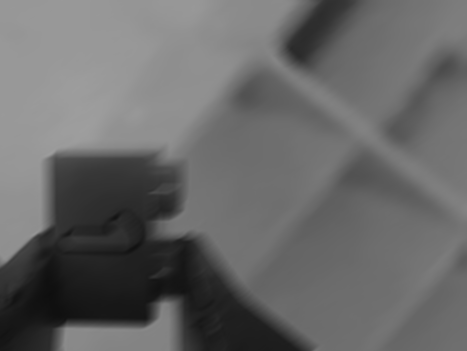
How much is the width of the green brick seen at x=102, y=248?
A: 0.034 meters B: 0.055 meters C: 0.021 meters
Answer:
C
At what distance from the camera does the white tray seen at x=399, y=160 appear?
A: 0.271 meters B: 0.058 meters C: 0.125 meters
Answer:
A
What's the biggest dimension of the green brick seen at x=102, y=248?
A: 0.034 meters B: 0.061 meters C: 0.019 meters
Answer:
A
